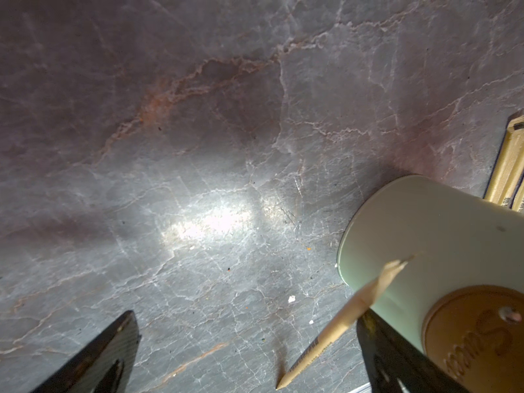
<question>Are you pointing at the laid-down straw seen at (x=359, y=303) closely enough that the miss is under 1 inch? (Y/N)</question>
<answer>N</answer>
